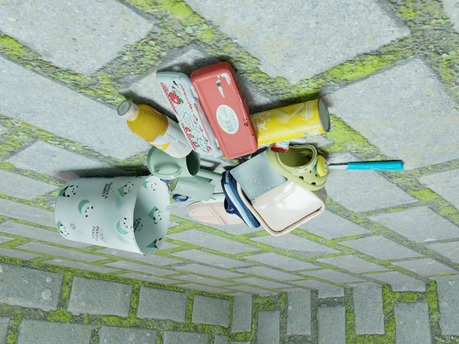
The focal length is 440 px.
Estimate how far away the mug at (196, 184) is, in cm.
116.9
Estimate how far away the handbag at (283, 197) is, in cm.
115.1
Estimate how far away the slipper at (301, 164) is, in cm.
103.9
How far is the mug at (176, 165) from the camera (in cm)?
104.0
